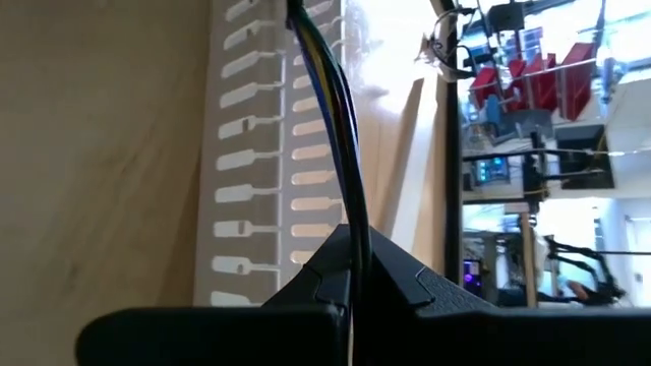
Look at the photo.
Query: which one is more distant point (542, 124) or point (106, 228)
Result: Point (542, 124)
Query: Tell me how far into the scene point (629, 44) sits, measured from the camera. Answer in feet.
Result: 10.2 ft
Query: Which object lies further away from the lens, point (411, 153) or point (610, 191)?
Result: Point (610, 191)
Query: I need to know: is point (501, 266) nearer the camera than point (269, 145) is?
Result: No
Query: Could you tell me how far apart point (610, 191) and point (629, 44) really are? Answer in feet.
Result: 4.9 ft
